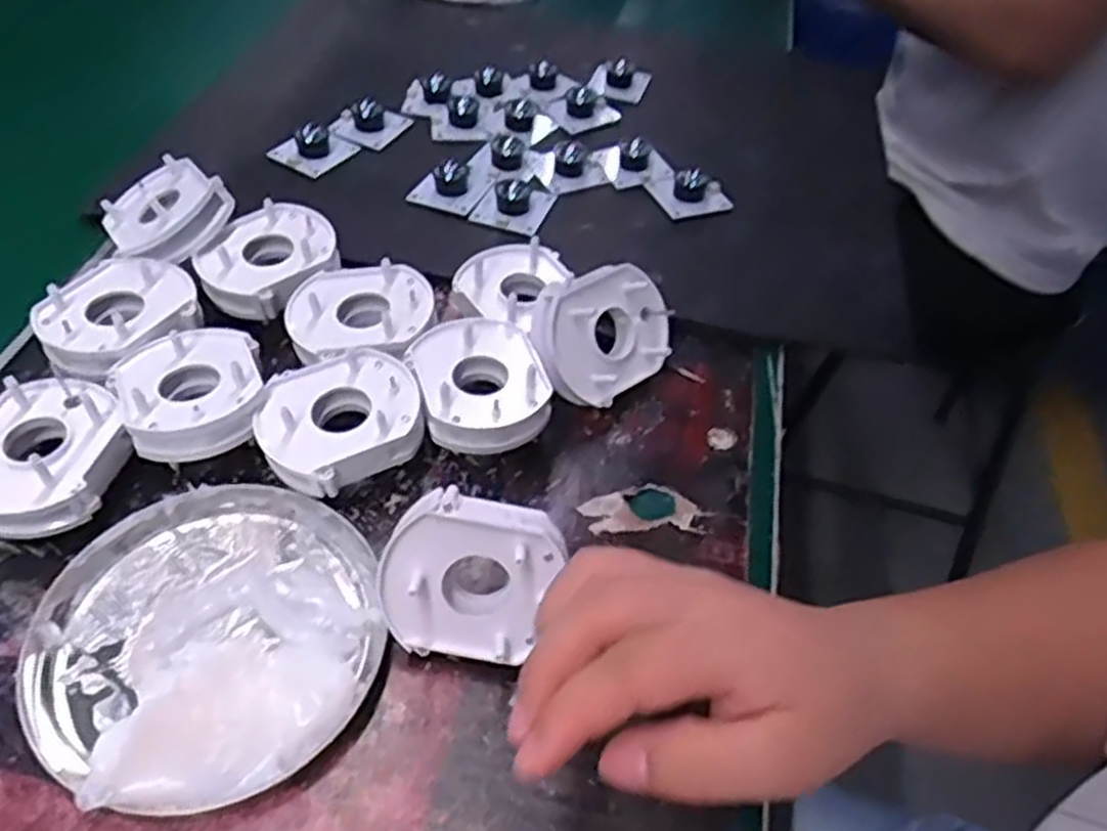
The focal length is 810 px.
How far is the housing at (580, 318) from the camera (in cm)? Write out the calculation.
Opposite edges: (542, 363), (665, 305)
True span ~ 6.7 cm
Apparent span = sqrt((665 - 542)**2 + (363 - 305)**2) = 136 px
Depth = focal length * true span / apparent span = 810 * 6.7 / 136 = 39.9 cm
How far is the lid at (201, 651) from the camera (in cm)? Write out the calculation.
Opposite edges: (18, 656), (383, 656)
True span ~ 13.9 cm
Apparent span = 383 - 18 = 365 px
Depth = focal length * true span / apparent span = 810 * 13.9 / 365 = 30.8 cm
